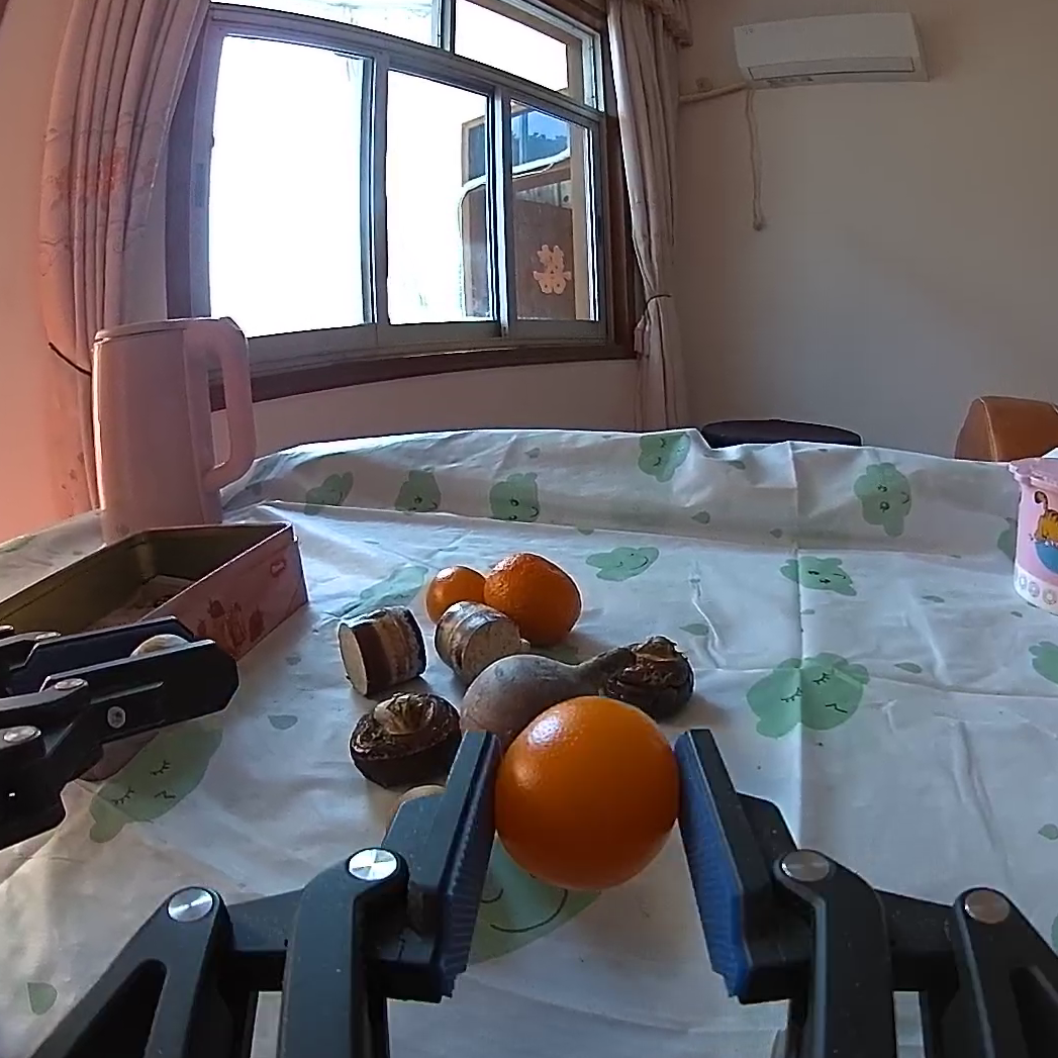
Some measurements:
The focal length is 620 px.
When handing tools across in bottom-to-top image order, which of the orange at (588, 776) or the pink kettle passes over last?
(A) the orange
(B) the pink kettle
B
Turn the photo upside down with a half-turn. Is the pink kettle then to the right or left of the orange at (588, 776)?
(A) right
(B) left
A
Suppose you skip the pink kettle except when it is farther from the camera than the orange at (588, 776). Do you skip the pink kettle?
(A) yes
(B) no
B
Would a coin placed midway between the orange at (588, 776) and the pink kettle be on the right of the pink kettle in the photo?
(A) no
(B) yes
B
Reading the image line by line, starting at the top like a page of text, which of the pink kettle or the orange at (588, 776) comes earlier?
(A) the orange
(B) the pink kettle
B
